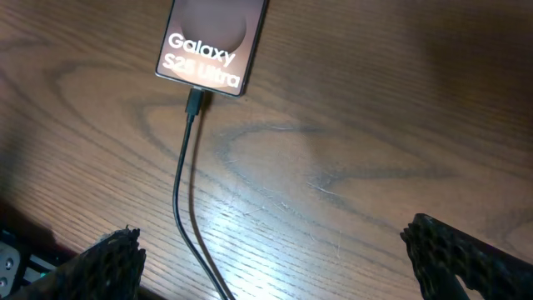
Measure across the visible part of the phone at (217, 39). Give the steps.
True size ~ 8.9 cm
Opposite edges: (166, 26), (254, 49)
Size in pixels = sqrt((254 - 166)**2 + (49 - 26)**2) = 91 px
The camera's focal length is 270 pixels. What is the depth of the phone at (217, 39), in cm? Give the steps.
Distance from the camera = focal length * true size / size in pixels = 270 * 8.9 / 91 = 26.4 cm
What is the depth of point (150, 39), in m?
0.268
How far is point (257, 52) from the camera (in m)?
0.248
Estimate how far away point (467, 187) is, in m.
0.212
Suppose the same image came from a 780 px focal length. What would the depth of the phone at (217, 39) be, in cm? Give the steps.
Distance from the camera = focal length * true size / size in pixels = 780 * 8.9 / 91 = 76.3 cm
